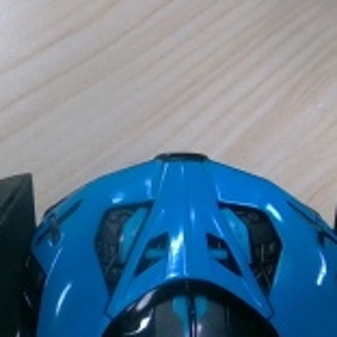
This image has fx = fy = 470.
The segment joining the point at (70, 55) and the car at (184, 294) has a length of 12.3 centimetres.
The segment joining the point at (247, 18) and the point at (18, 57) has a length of 9.3 centimetres.
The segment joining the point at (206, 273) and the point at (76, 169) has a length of 8.1 centimetres.
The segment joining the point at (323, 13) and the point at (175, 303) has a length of 16.5 centimetres.
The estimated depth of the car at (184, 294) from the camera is 7.5 centimetres.
